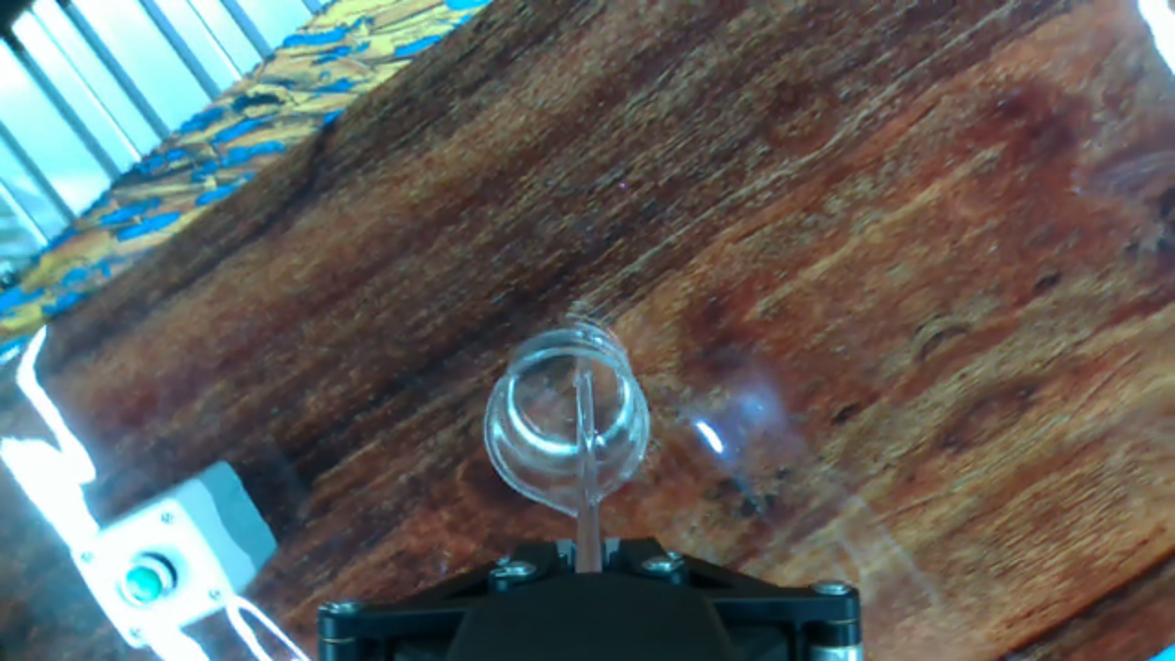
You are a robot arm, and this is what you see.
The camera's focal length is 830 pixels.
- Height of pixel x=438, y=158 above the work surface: 0.000 m
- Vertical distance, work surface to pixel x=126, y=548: 0.076 m
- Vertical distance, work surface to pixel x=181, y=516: 0.074 m
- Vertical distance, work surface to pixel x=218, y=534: 0.060 m
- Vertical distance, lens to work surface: 0.524 m
